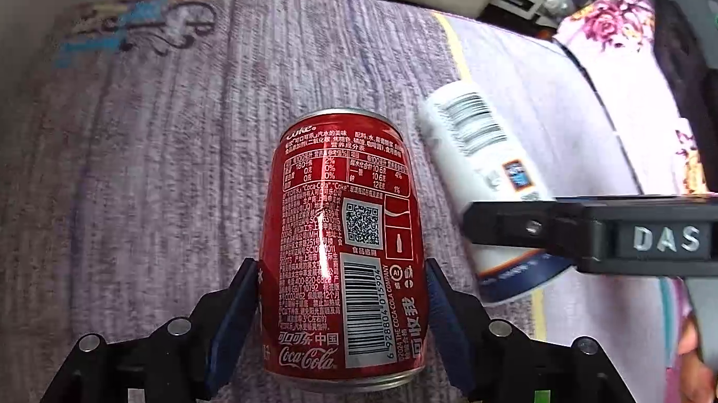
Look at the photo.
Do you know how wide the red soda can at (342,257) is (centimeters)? 5.8
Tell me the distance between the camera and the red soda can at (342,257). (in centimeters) 9.9
